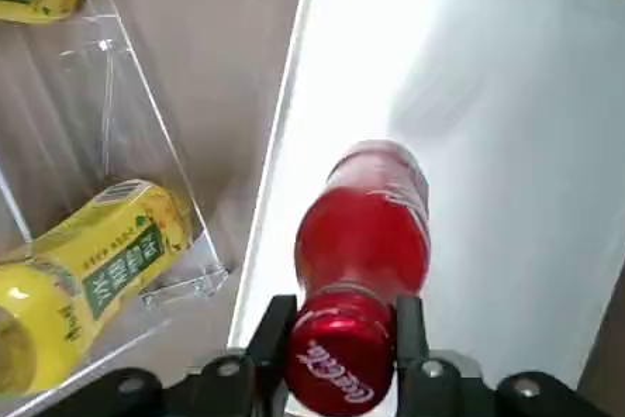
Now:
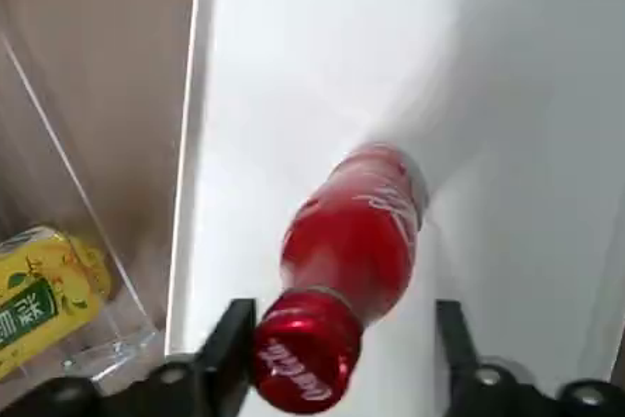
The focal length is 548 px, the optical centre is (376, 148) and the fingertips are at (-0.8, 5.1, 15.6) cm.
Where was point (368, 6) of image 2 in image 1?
[432, 17]
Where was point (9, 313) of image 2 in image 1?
[139, 248]
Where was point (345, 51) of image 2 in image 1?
[411, 53]
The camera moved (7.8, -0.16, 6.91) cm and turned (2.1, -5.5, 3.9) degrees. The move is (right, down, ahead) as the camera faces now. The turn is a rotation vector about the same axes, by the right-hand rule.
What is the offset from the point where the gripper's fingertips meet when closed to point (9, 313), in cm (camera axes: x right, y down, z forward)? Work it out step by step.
Match in image 1: (139, 248)
Lens distortion: small
Without the rotation = (139, 248) rotated by (-2.1, 5.5, -3.9) degrees = (205, 279)
Parallax in x = 205 − 9 = 196 px
Pixels from centre = 205 − 376 = -171 px
Depth = (focal length × move right − pixels from centre × move ahead) / parallax = (548 × 7.8 − (-171) × 6.91) / 196 = (4274.4 − (-1181.61)) / 196 = 5456.01 / 196 = 27.8 cm
Right of the camera ≈ -18.9 cm
Down from the camera ≈ 8.5 cm
From the fingertips = (right, down, depth) − fingertips = (-18.9, 8.5, 27.8) − (-0.8, 5.1, 15.6) = (-18.1, 3.4, 12.2) cm
If I closed now, would that point be between the fingertips? no
